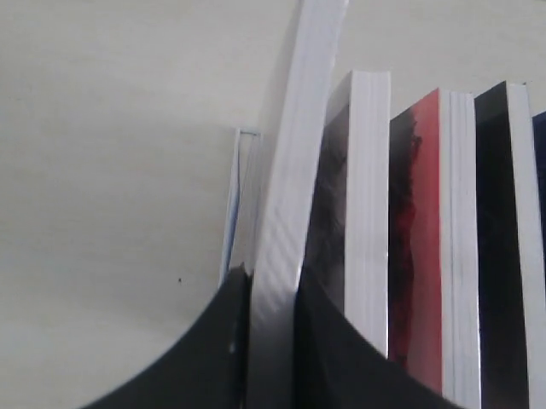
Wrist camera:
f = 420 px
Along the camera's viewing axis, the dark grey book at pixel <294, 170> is 9.9 centimeters out.
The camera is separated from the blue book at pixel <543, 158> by 20.4 centimeters.
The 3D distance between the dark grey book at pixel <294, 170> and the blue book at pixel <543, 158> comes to 16.3 centimeters.
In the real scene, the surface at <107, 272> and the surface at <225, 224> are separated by 10.5 centimeters, point to point.
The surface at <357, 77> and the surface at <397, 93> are 25.4 centimeters apart.
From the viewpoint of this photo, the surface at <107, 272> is 35.3 centimeters away.
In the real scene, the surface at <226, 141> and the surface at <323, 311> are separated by 30.8 centimeters, point to point.
